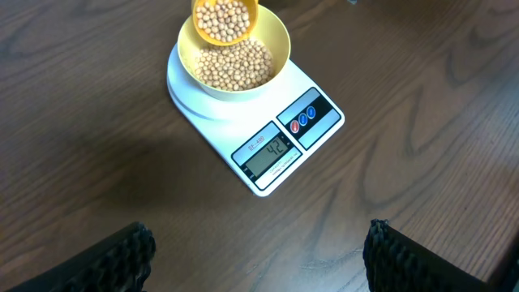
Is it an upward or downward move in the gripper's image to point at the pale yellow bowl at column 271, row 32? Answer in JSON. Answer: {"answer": "up"}
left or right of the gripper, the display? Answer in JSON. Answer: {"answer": "right"}
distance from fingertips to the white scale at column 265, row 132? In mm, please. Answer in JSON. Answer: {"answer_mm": 227}
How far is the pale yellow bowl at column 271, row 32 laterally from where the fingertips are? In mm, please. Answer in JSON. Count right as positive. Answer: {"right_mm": 11}
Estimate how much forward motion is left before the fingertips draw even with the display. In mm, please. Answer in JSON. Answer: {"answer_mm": 208}
